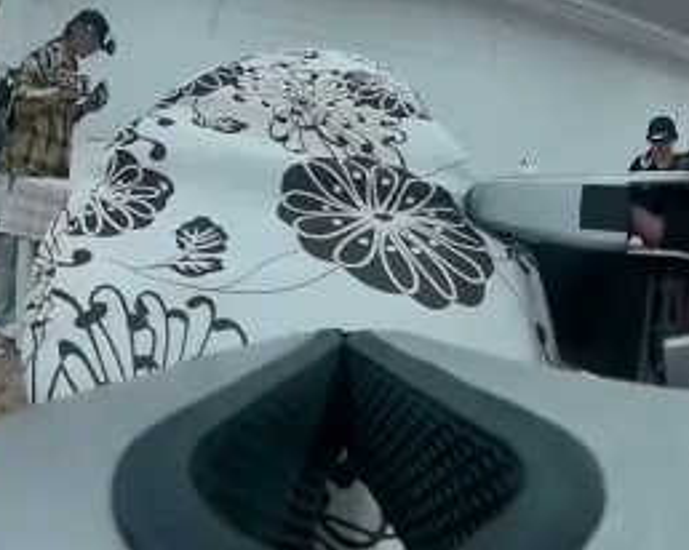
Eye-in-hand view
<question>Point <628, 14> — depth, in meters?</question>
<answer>Roughly 2.699 meters</answer>
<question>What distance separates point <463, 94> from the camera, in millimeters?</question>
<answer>Roughly 3279 millimeters</answer>
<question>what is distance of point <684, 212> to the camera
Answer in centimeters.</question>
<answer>Roughly 13.4 centimeters</answer>
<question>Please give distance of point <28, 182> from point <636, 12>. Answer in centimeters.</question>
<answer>Roughly 528.0 centimeters</answer>
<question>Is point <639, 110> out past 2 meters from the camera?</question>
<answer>Yes</answer>
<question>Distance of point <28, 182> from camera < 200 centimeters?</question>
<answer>Yes</answer>
